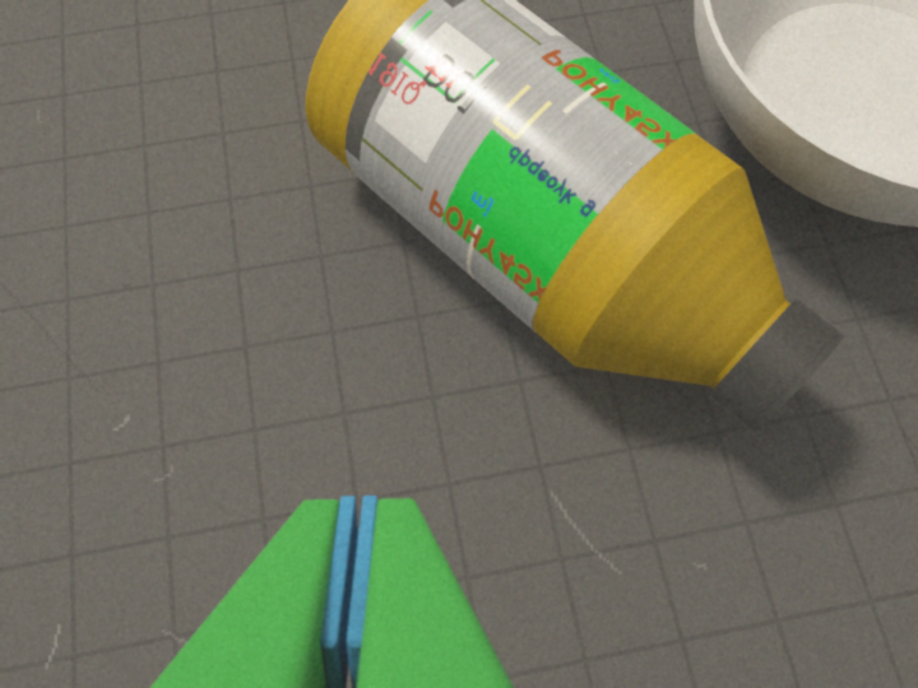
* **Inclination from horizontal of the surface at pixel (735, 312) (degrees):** 36°
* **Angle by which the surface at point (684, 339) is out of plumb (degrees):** 31°
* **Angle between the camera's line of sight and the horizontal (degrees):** 68°
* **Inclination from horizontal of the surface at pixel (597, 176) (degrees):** 16°
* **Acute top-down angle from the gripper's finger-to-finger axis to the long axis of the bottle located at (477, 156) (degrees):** 45°
